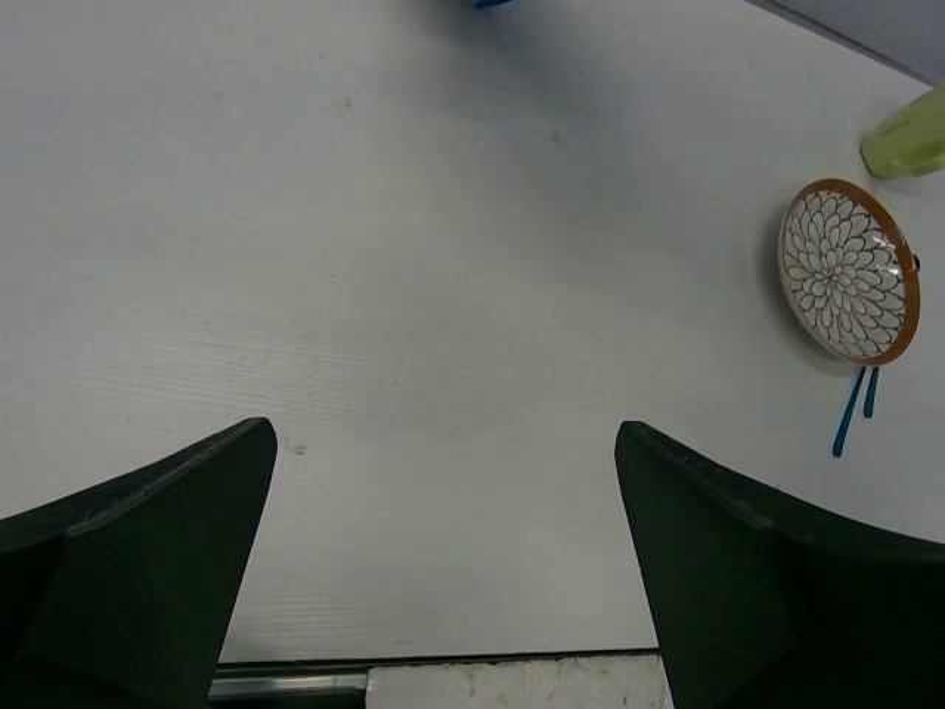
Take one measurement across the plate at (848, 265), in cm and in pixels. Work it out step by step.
Physical size ≈ 20.2 cm
Edges: (805, 188), (891, 360)
Size in pixels = √((891 - 805)² + (360 - 188)²) = 192 px
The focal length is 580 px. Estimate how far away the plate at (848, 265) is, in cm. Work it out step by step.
Distance from the camera = focal length · physical size / size in pixels = 580 · 20.2 / 192 = 61.0 cm
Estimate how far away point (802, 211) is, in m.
0.603
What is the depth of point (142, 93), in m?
0.398
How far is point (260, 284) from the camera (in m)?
0.407
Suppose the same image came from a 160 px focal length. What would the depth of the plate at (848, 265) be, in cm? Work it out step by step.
Distance from the camera = focal length · physical size / size in pixels = 160 · 20.2 / 192 = 16.8 cm
